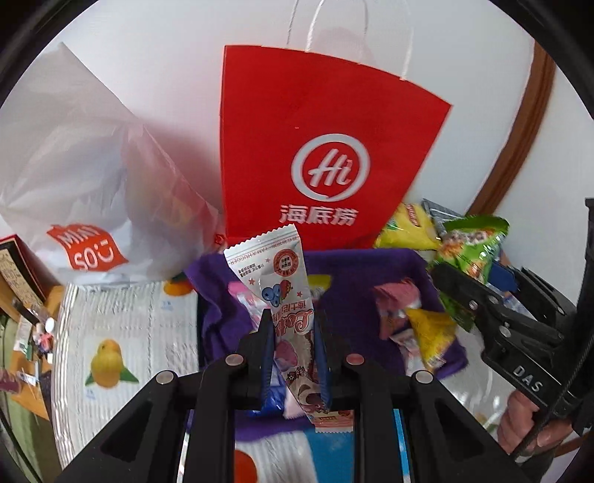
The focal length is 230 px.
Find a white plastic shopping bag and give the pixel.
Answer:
(82,178)

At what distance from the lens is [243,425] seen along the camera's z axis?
0.165m

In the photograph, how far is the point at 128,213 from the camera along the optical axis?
6.36 inches

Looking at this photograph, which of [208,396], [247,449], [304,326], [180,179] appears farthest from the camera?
[180,179]

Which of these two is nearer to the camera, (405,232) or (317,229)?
(317,229)

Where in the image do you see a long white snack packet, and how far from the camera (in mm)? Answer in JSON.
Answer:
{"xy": [277, 271], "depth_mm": 107}

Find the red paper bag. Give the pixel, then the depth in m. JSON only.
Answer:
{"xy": [319, 149], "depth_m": 0.201}

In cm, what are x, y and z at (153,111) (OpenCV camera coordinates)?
(-18.7, -19.7, 21.7)

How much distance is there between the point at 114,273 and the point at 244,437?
0.763ft

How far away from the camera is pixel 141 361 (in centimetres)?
20.5

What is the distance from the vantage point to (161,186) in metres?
0.198

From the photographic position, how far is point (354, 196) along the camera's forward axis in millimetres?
255

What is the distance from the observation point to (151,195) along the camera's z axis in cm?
18.4

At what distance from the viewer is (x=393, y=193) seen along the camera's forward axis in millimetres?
257

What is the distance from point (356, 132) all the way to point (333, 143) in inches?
1.03

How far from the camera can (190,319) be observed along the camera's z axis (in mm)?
252

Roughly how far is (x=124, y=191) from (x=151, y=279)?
0.141 metres

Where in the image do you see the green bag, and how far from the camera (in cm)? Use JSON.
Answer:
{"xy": [475, 245], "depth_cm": 11.6}

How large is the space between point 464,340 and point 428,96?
1.189ft

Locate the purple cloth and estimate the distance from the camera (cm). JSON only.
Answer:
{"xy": [219, 320], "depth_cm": 23.2}

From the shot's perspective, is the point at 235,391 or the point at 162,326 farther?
the point at 162,326

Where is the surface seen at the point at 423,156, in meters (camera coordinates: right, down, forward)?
(0.151, -0.117, 0.213)
